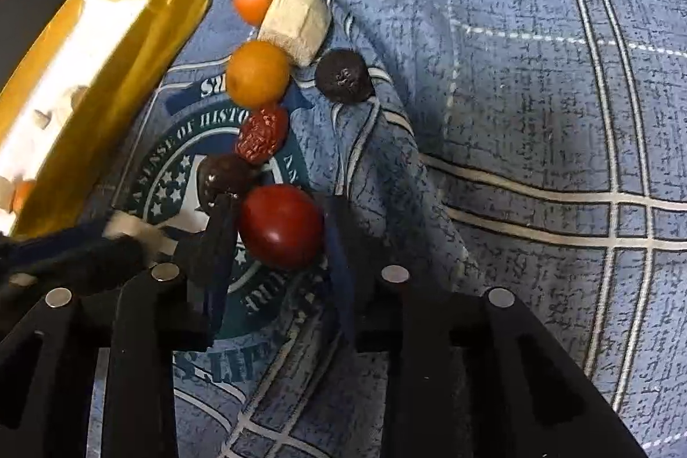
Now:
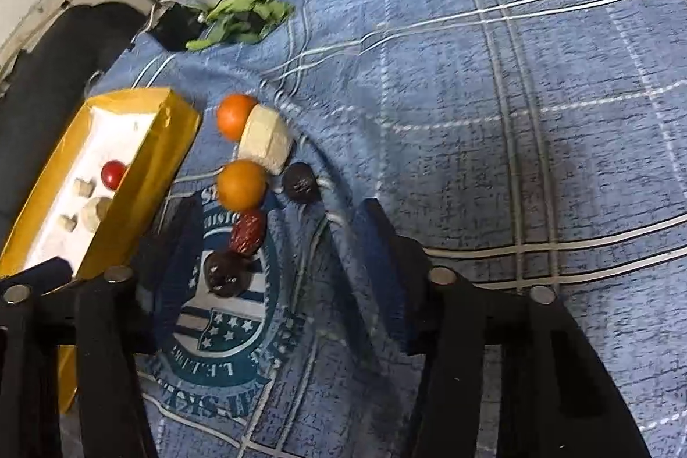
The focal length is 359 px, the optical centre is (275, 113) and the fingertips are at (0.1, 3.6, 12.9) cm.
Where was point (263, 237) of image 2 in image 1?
[283, 142]
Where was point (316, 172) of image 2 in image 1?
[369, 60]
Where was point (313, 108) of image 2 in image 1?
out of view
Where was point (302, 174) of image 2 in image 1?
[347, 63]
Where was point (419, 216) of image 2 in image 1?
[498, 137]
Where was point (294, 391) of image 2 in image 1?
[318, 357]
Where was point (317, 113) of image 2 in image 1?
out of view
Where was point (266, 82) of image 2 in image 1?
out of view
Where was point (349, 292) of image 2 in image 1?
[415, 227]
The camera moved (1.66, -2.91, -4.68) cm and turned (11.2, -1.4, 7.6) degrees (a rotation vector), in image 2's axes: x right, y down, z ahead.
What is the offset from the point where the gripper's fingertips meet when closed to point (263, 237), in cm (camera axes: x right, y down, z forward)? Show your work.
Same point in image 1: (283, 142)
Lens distortion: small
With the camera's turn undone = (283, 142) rotated by (-11.2, 1.4, -7.6) degrees = (301, 213)
Parallax in x = 301 − 263 = 38 px
Pixels from centre = 301 − 275 = 26 px
Depth = (focal length × move right − pixels from centre × move ahead) ÷ parallax = (359 × 1.66 − 26 × (-4.68)) ÷ 38 = (595.94 − (-121.68)) ÷ 38 = 717.62 ÷ 38 = 18.9 cm
Right of the camera ≈ -0.7 cm
Down from the camera ≈ 6.9 cm
From the fingertips = (right, down, depth) − fingertips = (-0.7, 6.9, 18.9) − (0.1, 3.6, 12.9) = (-0.8, 3.3, 6.0) cm
Between the fingers? no
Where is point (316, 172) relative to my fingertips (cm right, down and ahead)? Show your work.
Same point in image 1: (369, 60)
Lens distortion: small
With the camera's turn undone = (369, 60) rotated by (-11.2, 1.4, -7.6) degrees = (374, 118)
Parallax in x = 374 − 316 = 58 px
Pixels from centre = 374 − 275 = 99 px
Depth = (focal length × move right − pixels from centre × move ahead) ÷ parallax = (359 × 1.66 − 99 × (-4.68)) ÷ 58 = (595.94 − (-463.32)) ÷ 58 = 1059.26 ÷ 58 = 18.3 cm
Right of the camera = (x − centre x) × depth ÷ focal length = (316 − 275) × 18.3 ÷ 359 = 2.1 cm
Down from the camera = (y − centre y) × depth ÷ focal length = (172 − 113) × 18.3 ÷ 359 = 3.0 cm
From the fingertips = (right, down, depth) − fingertips = (2.1, 3.0, 18.3) − (0.1, 3.6, 12.9) = (2.0, -0.6, 5.4) cm
Between the fingers? no
